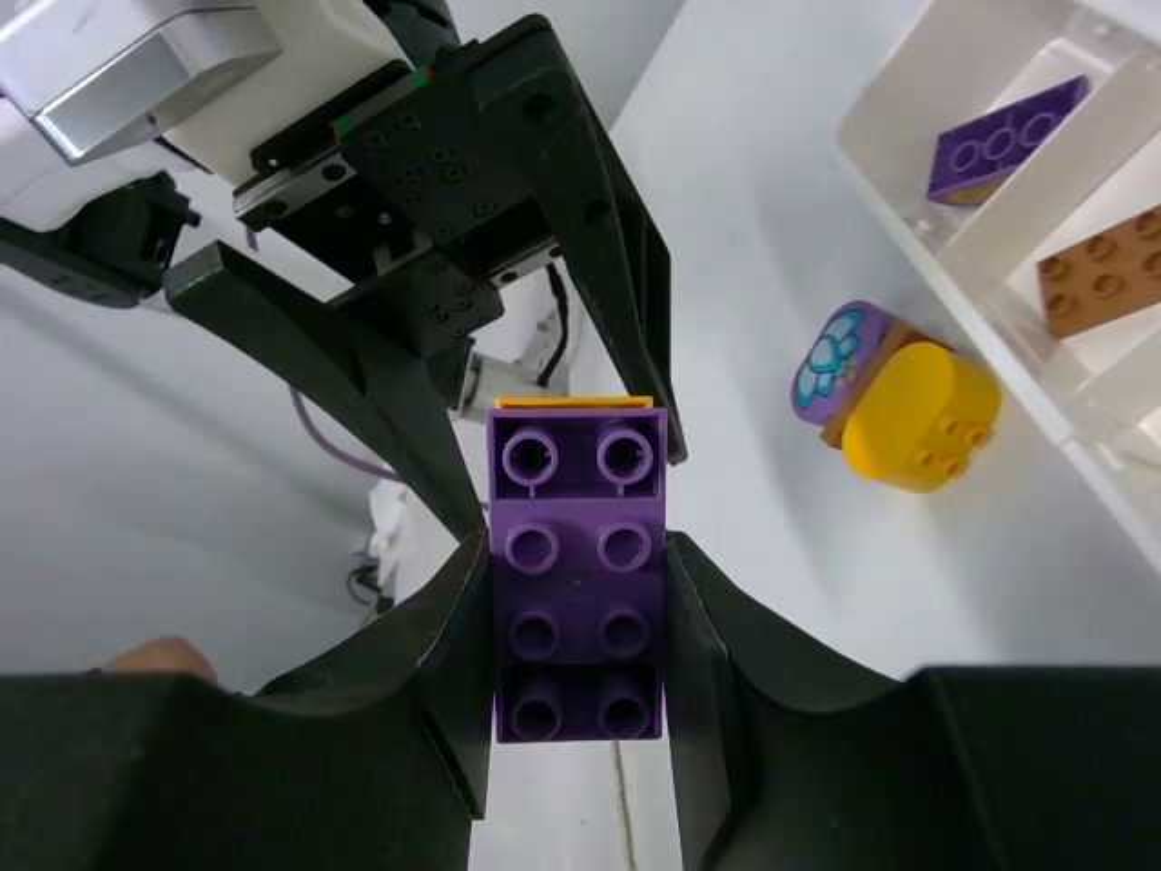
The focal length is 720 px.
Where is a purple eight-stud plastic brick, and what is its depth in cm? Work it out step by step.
Pixel: (577, 545)
Endpoints: (576, 406), (582, 740)
Apparent size = √((582 - 576)² + (740 - 406)²) = 334 px
Real size ≈ 6.1 cm
Distance = focal length × real size / apparent size = 720 × 6.1 / 334 = 13.1 cm
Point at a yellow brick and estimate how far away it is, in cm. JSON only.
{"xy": [922, 418], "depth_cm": 28.8}
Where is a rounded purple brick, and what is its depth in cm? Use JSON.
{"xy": [831, 363], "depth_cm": 34.1}
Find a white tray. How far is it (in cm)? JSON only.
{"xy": [1089, 173], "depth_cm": 26.8}
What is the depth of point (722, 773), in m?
0.08
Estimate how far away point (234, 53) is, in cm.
14.1
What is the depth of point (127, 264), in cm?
45.7
